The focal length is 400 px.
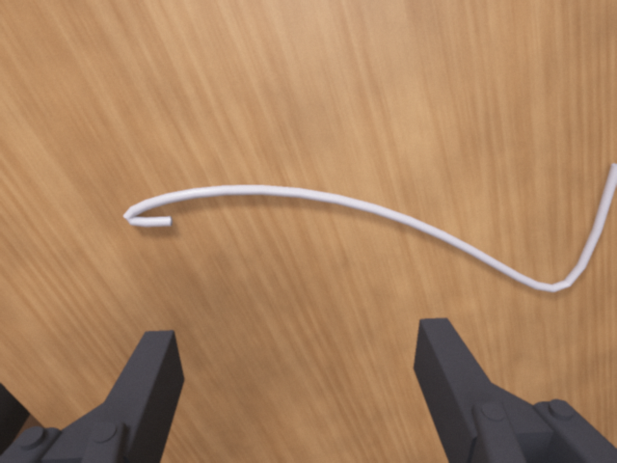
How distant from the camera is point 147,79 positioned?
18.2cm

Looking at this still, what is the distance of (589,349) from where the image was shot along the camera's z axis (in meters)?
0.285

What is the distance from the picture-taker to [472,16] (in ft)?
0.606

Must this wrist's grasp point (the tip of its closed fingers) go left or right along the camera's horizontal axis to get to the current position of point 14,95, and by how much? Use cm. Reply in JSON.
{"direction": "left", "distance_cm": 12.8}

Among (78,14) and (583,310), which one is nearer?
(78,14)

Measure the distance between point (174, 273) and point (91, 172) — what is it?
67mm

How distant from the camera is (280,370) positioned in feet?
0.866

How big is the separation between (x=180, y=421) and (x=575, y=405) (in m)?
0.293

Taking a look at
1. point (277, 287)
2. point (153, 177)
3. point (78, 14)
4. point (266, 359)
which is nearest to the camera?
point (78, 14)

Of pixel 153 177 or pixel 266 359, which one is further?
pixel 266 359

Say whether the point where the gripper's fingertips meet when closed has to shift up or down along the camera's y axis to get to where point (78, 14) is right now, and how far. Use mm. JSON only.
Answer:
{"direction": "up", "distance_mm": 127}

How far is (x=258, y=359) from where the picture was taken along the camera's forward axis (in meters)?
0.258

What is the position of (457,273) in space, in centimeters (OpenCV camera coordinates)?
(9.0, 2.5, 24.5)

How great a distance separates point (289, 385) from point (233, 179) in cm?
14.7

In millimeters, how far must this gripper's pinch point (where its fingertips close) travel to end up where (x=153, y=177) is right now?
125

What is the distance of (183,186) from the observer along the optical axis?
8.07 inches

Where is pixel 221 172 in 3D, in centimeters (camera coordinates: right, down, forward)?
(-4.4, -3.0, 20.4)

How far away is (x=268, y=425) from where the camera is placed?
285 millimetres

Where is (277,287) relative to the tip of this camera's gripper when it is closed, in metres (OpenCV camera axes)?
(-0.016, -0.003, 0.113)

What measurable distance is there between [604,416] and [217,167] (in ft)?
1.150

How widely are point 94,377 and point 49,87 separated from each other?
0.563ft

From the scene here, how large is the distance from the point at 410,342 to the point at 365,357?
3.1 centimetres

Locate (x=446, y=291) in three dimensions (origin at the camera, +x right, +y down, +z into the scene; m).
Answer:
(0.086, 0.037, 0.250)

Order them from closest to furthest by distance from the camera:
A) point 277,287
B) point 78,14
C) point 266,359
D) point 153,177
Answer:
point 78,14, point 153,177, point 277,287, point 266,359

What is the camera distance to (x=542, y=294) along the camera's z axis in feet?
0.850

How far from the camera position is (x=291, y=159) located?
205mm
